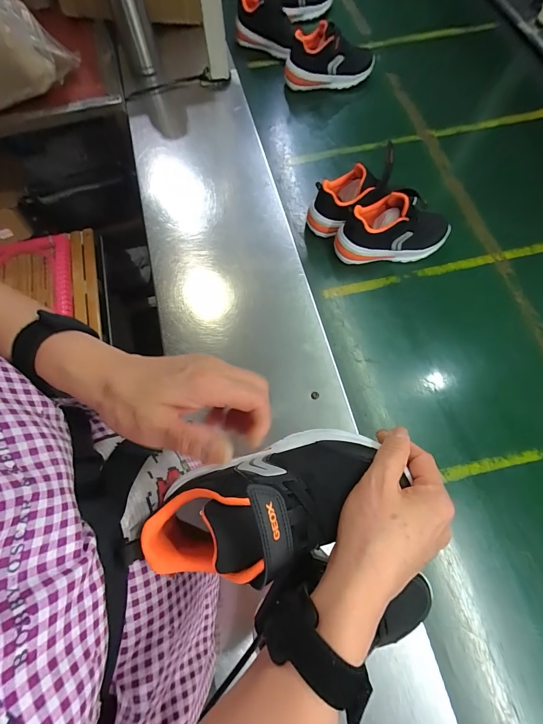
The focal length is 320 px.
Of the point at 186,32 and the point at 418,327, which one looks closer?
the point at 418,327

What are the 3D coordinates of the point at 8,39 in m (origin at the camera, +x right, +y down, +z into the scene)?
(-0.455, -0.559, 0.549)

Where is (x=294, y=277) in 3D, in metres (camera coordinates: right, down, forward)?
(0.041, -0.152, 0.572)

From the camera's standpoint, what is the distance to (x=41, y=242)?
81.8 cm

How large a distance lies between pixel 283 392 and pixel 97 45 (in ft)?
3.058

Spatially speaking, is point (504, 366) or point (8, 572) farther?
point (504, 366)

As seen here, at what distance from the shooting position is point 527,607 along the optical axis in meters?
0.419

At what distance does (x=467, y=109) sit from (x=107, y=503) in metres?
1.401

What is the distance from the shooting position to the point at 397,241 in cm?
57.2

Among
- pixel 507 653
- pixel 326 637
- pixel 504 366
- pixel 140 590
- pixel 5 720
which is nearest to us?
pixel 5 720

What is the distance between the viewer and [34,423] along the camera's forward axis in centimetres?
19.6

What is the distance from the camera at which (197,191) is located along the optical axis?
71.6cm

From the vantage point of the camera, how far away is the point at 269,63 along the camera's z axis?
32.62 inches

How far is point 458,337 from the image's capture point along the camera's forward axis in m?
0.571

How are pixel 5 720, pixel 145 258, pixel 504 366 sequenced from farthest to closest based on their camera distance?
pixel 145 258 > pixel 504 366 > pixel 5 720

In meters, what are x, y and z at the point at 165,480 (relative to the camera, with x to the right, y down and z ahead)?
(-0.098, 0.110, 0.294)

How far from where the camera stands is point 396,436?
0.242 meters

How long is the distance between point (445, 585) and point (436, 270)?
51.8cm

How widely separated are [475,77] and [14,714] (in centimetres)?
141.6

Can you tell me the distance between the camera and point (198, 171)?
0.689m

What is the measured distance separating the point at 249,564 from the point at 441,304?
53.9cm

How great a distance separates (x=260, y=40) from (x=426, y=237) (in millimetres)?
665

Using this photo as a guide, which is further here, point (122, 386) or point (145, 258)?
point (145, 258)
